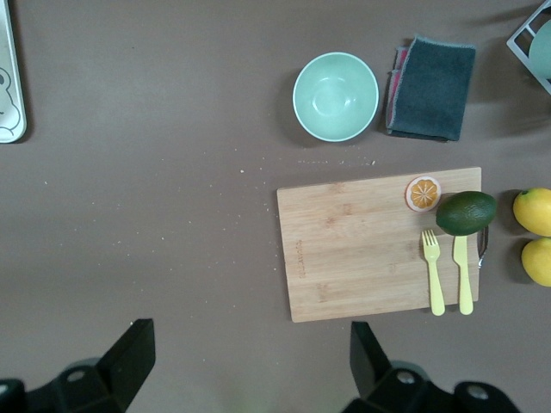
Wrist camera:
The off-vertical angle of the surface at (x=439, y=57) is 86 deg.
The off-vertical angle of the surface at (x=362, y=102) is 35 deg.
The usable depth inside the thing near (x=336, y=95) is 4 cm.
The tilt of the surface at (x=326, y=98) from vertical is 86 deg.
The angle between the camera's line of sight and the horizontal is 78 deg.
